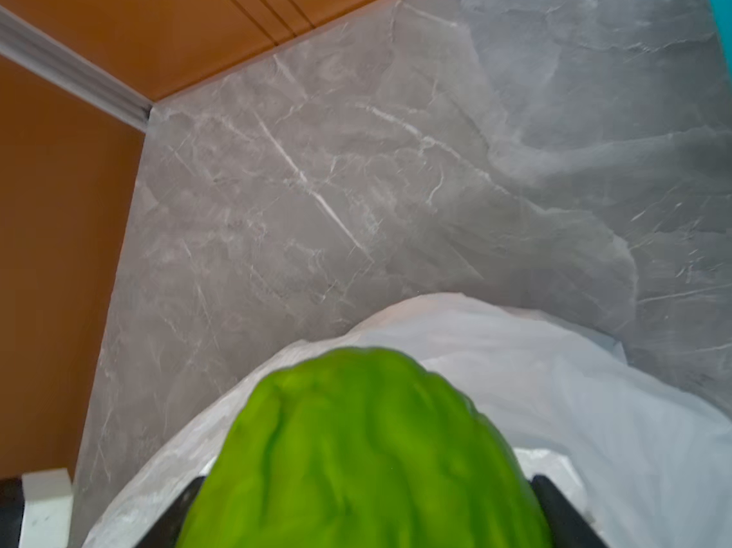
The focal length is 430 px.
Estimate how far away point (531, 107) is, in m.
0.420
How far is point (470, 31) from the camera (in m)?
0.480
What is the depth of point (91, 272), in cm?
72.3
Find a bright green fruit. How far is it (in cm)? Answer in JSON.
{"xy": [367, 532], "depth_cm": 6.1}
